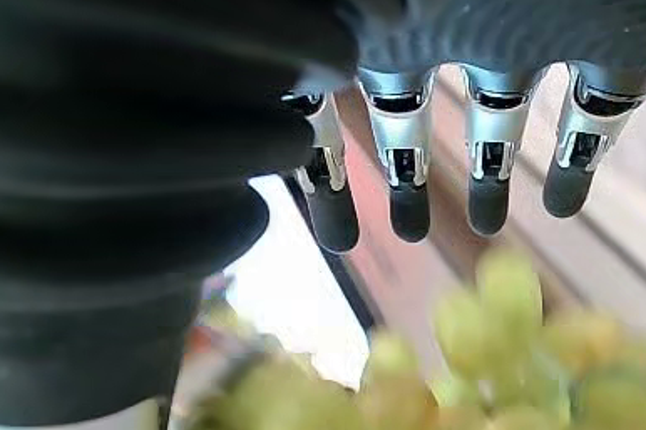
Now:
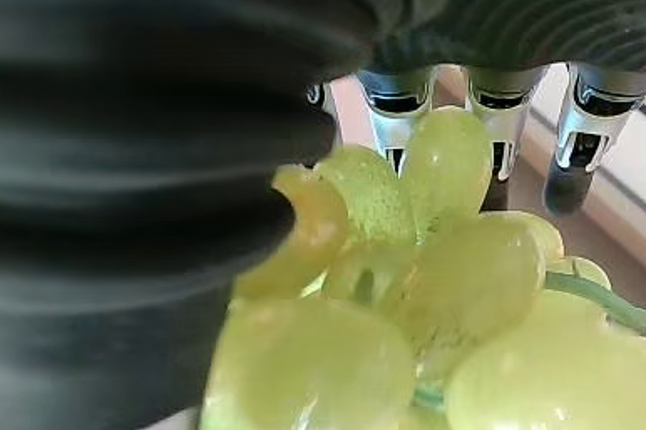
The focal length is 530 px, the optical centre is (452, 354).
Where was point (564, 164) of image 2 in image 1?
on the gripper
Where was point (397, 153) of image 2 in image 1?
on the gripper
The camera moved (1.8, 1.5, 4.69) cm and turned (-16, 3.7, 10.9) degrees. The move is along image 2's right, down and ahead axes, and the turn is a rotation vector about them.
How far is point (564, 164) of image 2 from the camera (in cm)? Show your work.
Same point in image 1: it moves with the camera, so can't triangulate
Depth ≈ 16.1 cm
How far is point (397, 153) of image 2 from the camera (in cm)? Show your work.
Same point in image 1: it moves with the camera, so can't triangulate
Depth ≈ 12.9 cm
